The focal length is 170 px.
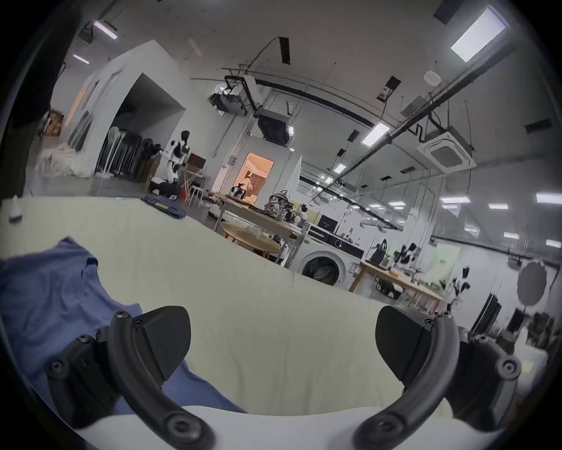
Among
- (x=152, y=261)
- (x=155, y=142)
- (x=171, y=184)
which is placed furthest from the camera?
(x=155, y=142)

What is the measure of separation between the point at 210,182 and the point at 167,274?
598.9 centimetres

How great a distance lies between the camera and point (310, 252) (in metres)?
1.457

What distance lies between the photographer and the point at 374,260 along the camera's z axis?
194.6 centimetres

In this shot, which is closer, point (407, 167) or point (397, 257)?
point (397, 257)

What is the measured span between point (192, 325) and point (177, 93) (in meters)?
5.299

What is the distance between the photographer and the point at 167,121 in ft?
11.636

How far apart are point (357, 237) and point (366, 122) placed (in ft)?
19.310

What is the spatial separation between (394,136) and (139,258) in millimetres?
4796

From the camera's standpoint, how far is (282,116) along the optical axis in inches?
185.02

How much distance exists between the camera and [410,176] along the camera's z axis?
6.454m

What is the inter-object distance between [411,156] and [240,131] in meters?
7.077

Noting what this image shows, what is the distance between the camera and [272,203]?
1.707 m

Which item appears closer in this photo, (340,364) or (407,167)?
(340,364)

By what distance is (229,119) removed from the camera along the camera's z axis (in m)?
5.428

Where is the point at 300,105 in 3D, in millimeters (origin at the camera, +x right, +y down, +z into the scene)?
(814, -5069, 5862)

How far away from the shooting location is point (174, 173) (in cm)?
310.4

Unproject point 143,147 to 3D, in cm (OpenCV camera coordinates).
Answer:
(-365.3, -207.0, 311.2)

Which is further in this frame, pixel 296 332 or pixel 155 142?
pixel 155 142

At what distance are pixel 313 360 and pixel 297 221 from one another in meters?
2.667

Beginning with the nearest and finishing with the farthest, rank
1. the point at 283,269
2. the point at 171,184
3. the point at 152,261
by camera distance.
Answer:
the point at 152,261 < the point at 283,269 < the point at 171,184

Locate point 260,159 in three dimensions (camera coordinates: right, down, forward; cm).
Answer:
(-83.0, -269.0, 647.2)

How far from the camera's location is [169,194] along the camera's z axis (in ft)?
9.854
